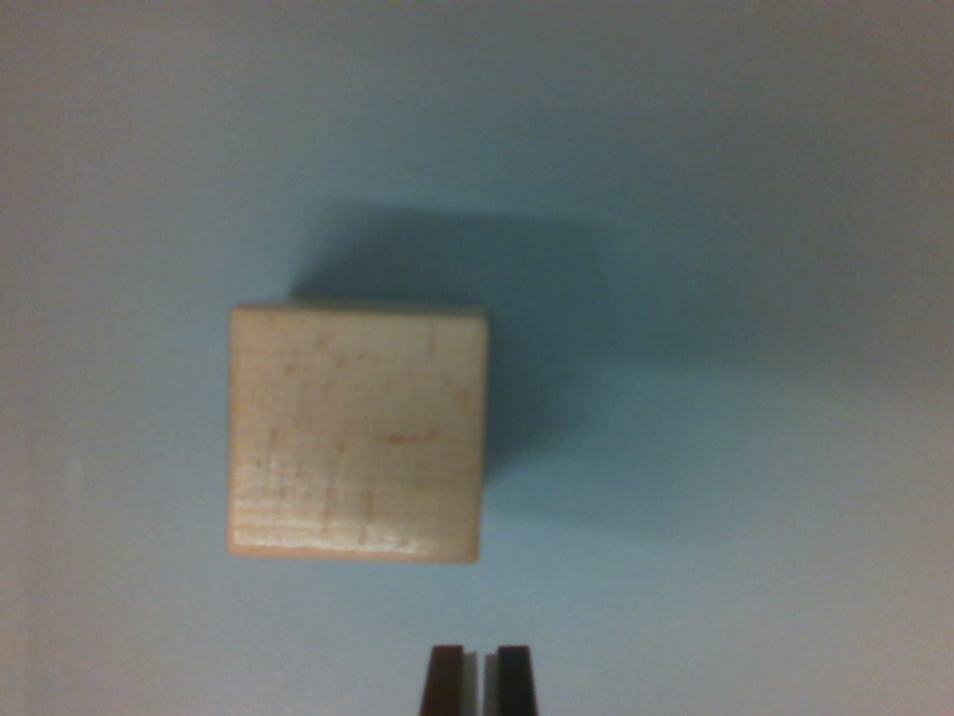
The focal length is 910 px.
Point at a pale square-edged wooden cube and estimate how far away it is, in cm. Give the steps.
Location: (359, 399)
Endpoints: (229, 426), (483, 435)
Size in pixels = sqrt((483 - 229)^2 + (435 - 426)^2) = 254 px
Actual size ≈ 4.4 cm
Distance from the camera = focal length * actual size / size in pixels = 910 * 4.4 / 254 = 15.8 cm
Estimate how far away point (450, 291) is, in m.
0.20
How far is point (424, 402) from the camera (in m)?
0.16
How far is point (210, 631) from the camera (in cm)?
20.5
